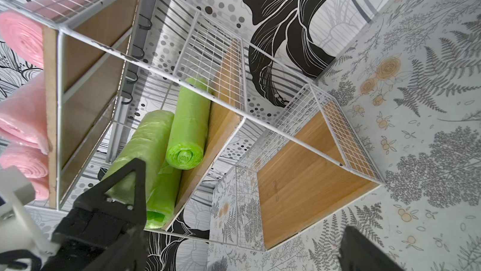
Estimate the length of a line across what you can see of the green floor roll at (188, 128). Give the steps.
Physical size ≈ 4.5 cm
Edge pixels: (172, 126), (207, 132)
Size in pixels = sqrt((207 - 172)^2 + (132 - 126)^2) = 36 px
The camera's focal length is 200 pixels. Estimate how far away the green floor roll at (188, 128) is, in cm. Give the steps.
Distance from the camera = focal length * physical size / size in pixels = 200 * 4.5 / 36 = 25.0 cm
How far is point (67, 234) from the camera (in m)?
0.17
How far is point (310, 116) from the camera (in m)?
0.48
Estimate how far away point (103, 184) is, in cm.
20.4
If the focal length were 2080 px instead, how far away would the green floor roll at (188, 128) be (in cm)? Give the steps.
Distance from the camera = focal length * physical size / size in pixels = 2080 * 4.5 / 36 = 260.0 cm
